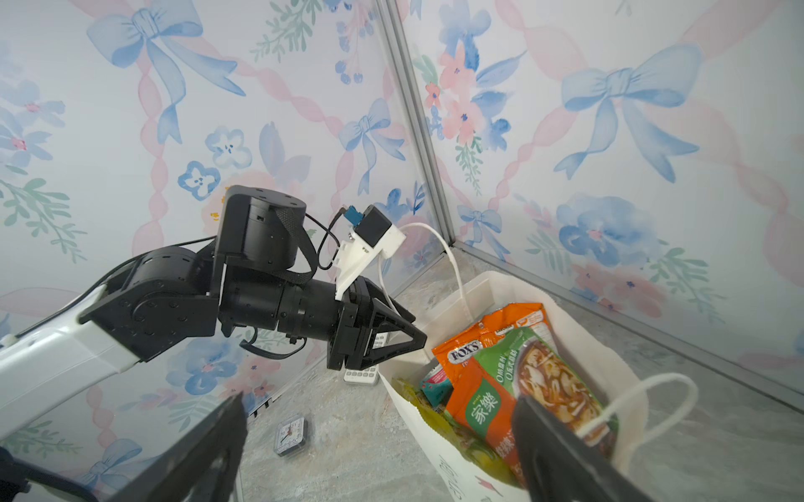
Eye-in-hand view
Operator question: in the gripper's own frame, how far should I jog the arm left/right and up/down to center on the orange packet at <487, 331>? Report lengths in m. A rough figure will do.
Move 0.13 metres to the right and 0.14 metres down.
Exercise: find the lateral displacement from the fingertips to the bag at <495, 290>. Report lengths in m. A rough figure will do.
From here, 0.15 metres to the right.
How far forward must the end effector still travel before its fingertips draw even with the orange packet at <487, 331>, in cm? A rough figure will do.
Close to 19 centimetres.
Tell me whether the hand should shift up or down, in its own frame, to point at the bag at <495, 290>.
In the gripper frame, the vertical direction toward the bag at <495, 290> is down.
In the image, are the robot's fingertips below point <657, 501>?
No.
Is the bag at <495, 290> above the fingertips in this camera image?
Yes.
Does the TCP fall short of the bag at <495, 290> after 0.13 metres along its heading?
yes
